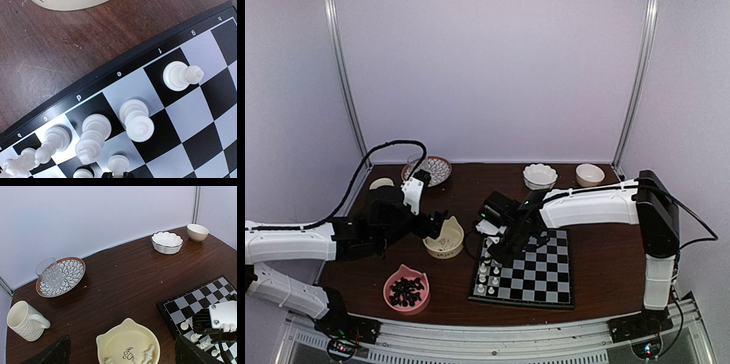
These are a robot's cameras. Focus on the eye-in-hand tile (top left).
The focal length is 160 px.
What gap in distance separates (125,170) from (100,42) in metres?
0.096

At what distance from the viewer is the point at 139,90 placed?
0.105 m

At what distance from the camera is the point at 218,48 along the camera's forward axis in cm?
10.3

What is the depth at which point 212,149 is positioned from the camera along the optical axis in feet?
0.353

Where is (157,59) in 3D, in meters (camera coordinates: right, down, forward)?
(0.027, -0.020, 0.103)

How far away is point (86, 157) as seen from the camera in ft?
0.201

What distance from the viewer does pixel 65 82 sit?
4.77 inches

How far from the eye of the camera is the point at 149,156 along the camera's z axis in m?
0.108

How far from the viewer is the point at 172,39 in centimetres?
10.3

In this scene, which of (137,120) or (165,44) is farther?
(165,44)

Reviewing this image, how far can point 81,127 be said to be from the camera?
0.107m

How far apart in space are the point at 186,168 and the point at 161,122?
0.048m

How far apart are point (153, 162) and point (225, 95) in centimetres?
7.8

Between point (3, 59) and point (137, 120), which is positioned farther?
point (3, 59)

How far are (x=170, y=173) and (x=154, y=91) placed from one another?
6.8 centimetres

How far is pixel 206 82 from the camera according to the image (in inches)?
4.11

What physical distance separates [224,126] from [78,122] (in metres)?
0.116

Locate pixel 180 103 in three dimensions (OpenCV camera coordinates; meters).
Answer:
(0.044, 0.010, 0.105)

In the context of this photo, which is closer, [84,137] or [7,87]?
[84,137]

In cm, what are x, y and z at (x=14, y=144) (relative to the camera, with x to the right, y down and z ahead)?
(-8.9, 4.7, 10.8)

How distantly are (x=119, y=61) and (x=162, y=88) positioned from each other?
34mm
